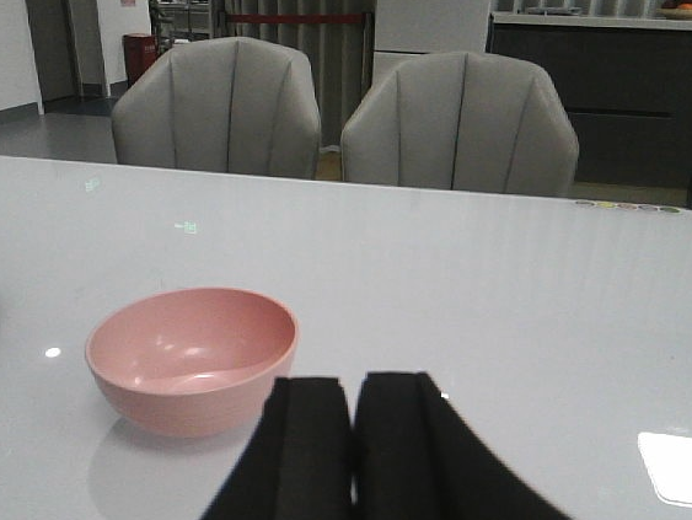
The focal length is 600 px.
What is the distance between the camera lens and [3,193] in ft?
2.74

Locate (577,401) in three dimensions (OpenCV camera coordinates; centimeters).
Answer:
(16.8, 10.3, 44.7)

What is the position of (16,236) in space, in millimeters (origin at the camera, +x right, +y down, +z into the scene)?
(-378, -27, 695)

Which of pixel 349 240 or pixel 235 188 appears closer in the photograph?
pixel 349 240

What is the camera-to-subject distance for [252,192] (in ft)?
2.90

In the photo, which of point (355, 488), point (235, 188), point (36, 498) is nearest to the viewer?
point (355, 488)

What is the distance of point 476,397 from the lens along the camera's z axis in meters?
0.45

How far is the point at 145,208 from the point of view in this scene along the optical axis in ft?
2.63

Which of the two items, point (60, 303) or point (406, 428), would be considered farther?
point (60, 303)

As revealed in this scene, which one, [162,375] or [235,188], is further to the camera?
[235,188]

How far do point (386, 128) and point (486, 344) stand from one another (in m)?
0.84

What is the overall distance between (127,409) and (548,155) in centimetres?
102.8

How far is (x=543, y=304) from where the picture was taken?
0.59 meters

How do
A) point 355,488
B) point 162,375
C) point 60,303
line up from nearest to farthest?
point 355,488 → point 162,375 → point 60,303

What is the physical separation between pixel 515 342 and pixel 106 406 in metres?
0.33

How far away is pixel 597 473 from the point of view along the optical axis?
379 millimetres

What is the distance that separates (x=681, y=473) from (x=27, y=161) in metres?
0.99

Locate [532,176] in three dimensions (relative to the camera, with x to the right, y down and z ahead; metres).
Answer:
(0.375, -0.168, 1.223)

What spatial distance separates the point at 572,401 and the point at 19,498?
36.5 centimetres

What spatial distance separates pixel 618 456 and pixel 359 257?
0.35 m

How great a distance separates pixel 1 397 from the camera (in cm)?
42.4

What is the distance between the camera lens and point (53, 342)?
0.49 m

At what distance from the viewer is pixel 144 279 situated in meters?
0.60
